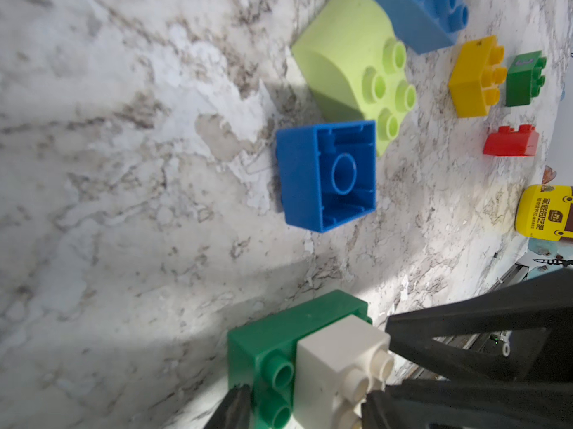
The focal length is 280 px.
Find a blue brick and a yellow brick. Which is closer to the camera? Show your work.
Blue brick: pixel (327, 175), depth ≈ 9.4 cm
Yellow brick: pixel (473, 76), depth ≈ 17.6 cm
Depths: 9.4 < 17.6
Answer: blue brick
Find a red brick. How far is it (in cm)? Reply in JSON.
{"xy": [509, 141], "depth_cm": 25.2}
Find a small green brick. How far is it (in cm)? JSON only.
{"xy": [524, 78], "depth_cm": 26.0}
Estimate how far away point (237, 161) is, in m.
0.094
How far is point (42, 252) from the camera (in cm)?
6.5
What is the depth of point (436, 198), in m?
0.211
